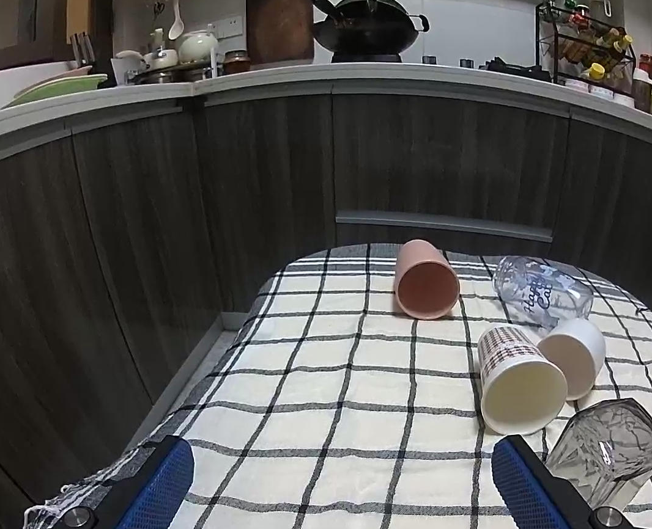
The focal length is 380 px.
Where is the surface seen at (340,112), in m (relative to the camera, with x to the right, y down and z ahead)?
(0.033, -0.384, 0.886)

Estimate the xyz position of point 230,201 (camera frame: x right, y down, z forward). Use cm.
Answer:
(-27.1, -18.5, 104.4)

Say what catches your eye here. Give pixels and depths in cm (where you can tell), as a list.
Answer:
- white cup (577, 357): 27.5 cm
- clear printed glass (542, 292)
- counter (347, 72): 82.0 cm
- checked cloth (347, 469): 24.5 cm
- striped paper cup (518, 383): 25.0 cm
- pink cup (426, 280): 44.6 cm

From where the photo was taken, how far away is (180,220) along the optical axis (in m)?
0.946

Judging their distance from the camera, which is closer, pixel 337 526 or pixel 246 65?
pixel 337 526

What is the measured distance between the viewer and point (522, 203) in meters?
0.880

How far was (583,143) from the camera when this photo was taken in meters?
0.767

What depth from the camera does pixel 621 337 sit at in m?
0.375

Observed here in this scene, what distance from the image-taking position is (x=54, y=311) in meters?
0.528

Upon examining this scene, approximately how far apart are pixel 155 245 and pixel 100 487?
28.48 inches

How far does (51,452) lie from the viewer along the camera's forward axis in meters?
0.471

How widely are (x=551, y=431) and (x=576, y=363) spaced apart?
67mm

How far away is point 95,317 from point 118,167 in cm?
31.2

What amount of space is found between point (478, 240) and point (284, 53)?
3.430 feet

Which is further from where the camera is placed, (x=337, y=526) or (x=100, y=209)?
(x=100, y=209)

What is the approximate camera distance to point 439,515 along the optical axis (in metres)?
0.201

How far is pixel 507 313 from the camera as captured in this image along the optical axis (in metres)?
0.436

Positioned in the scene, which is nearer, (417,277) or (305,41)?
(417,277)
